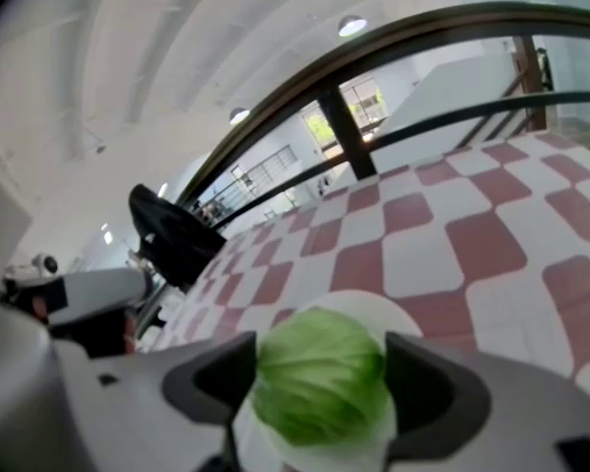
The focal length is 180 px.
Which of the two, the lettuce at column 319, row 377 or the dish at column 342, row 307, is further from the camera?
The dish.

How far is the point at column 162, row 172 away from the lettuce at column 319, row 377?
Approximately 513cm.

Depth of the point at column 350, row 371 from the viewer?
Approximately 6cm.

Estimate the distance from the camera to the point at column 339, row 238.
Approximately 25cm.

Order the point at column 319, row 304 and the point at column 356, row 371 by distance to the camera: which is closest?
The point at column 356, row 371.

